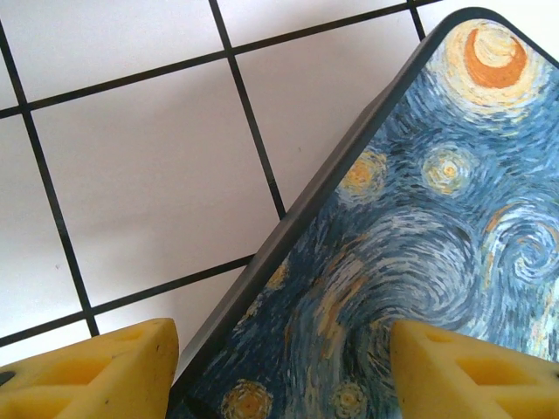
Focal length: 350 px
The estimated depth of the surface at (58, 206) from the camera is 158 mm.
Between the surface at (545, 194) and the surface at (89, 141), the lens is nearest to the surface at (545, 194).
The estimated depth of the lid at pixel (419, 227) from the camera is 97 mm.
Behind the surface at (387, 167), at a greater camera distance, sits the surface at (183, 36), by 70 mm.
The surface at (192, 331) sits 161 mm from the camera.
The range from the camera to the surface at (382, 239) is 95 mm.
